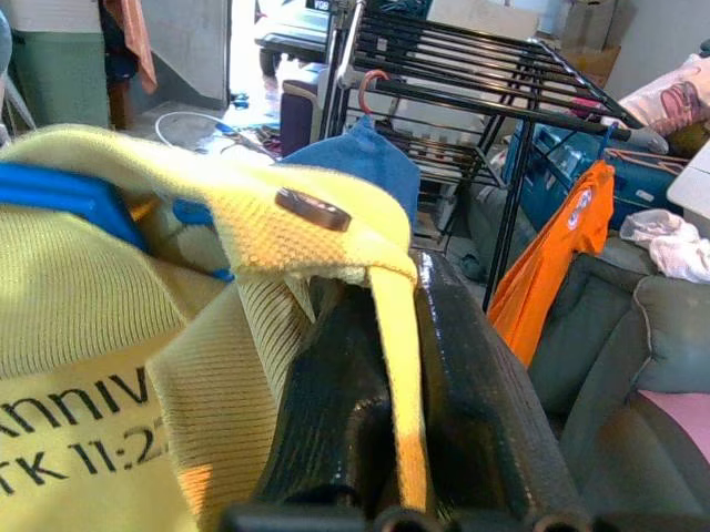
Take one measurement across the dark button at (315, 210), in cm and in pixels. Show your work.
True span ~ 1.1 cm
Edges: (276, 194), (349, 225)
Apparent span = sqrt((349 - 276)**2 + (225 - 194)**2) = 79 px
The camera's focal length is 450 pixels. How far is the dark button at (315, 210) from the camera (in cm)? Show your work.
Distance from the camera = focal length * true span / apparent span = 450 * 1.1 / 79 = 6.3 cm
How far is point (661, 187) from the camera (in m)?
1.125
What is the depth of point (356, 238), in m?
0.066
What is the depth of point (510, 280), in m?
0.901
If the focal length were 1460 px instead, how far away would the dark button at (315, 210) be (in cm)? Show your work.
Distance from the camera = focal length * true span / apparent span = 1460 * 1.1 / 79 = 20.3 cm
